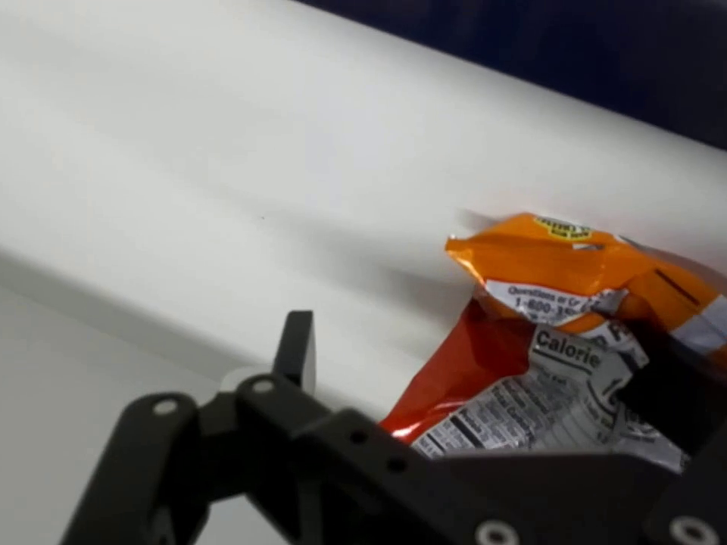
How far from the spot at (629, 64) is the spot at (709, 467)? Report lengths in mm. 76 mm
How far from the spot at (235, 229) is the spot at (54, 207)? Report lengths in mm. 114 mm
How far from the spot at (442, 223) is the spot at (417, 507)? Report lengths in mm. 103 mm
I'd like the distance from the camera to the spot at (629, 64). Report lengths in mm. 111 mm
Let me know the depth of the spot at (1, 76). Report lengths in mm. 196 mm
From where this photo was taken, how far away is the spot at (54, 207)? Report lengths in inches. 10.6 in
